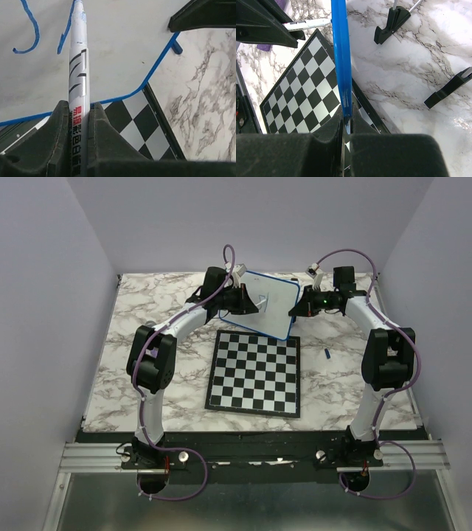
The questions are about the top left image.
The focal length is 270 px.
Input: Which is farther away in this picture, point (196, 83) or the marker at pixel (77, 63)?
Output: point (196, 83)
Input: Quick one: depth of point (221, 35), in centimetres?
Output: approximately 54.7 centimetres
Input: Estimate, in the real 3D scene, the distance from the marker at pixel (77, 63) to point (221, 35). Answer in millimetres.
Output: approximately 479 millimetres
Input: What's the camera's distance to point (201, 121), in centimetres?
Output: approximately 47.7 centimetres
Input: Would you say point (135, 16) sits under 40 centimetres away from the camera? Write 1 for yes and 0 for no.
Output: 1
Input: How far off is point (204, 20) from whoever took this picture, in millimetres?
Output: approximately 219 millimetres
